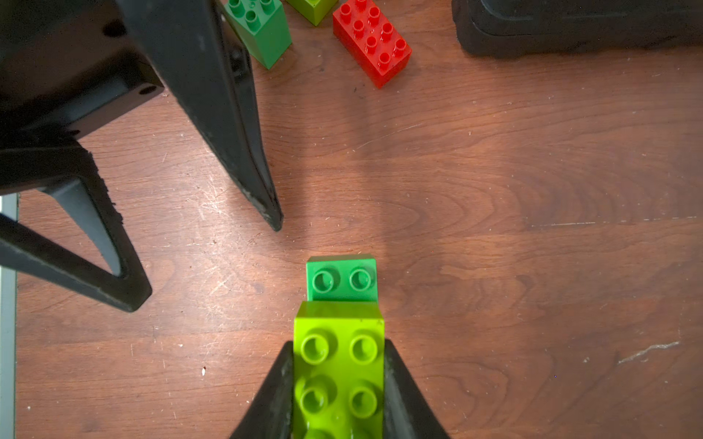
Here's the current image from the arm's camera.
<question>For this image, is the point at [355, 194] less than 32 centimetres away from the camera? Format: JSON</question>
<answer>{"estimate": true}</answer>
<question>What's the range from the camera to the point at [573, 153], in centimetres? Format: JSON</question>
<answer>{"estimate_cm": 20.6}</answer>
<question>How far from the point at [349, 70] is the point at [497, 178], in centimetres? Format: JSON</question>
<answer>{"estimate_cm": 15.1}</answer>
